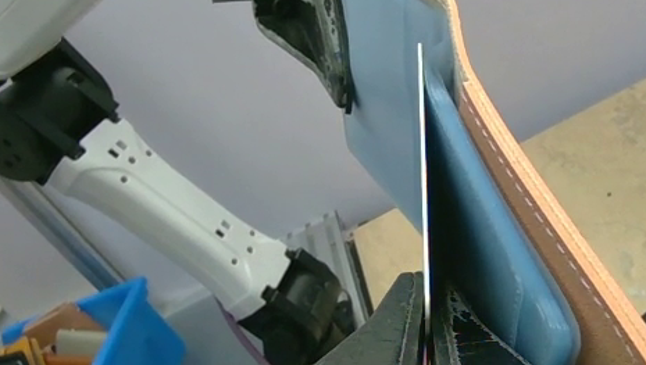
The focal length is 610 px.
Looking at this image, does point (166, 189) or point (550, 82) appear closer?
point (166, 189)

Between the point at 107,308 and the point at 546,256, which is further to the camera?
the point at 107,308

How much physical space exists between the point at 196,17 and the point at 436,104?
658mm

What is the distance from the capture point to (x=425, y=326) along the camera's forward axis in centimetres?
10.4

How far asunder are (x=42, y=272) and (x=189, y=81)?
1.499 ft

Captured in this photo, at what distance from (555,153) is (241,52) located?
415 mm

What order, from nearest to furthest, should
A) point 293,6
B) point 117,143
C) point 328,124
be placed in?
point 293,6, point 117,143, point 328,124

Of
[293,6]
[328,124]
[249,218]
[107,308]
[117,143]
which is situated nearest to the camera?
[293,6]

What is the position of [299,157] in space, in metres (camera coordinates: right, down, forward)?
(-0.029, -0.034, 0.836)

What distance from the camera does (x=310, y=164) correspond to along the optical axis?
84.2 centimetres

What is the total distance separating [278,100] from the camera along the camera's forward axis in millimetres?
795

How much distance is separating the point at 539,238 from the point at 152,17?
700 mm

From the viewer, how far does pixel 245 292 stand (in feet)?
1.766

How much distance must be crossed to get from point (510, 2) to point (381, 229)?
1.139 feet

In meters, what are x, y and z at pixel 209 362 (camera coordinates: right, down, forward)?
(-0.134, 0.219, 0.766)

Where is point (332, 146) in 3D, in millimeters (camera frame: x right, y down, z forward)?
(16, -49, 833)

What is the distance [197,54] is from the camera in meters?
0.756

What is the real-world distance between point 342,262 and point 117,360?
274mm

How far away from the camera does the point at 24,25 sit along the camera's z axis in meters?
0.422

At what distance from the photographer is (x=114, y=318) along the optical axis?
30.26 inches

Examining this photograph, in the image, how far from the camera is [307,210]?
877 mm

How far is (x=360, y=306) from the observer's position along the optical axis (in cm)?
71.0

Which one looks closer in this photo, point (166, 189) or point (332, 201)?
point (166, 189)
